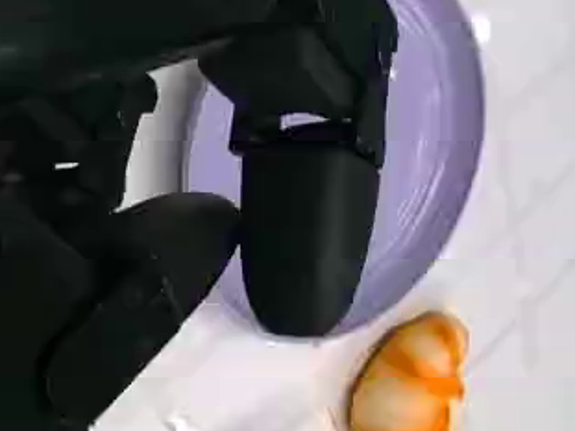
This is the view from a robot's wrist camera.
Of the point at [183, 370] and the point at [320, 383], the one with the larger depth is the point at [320, 383].
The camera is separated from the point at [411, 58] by 38.9cm.
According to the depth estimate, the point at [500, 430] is 58.6cm from the camera.
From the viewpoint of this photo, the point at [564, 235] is 56.4cm away.
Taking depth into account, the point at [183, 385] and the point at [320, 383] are 9.8cm apart.
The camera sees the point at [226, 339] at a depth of 37.4cm.
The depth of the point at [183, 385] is 36.4cm.
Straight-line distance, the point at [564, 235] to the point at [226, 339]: 31.4cm.
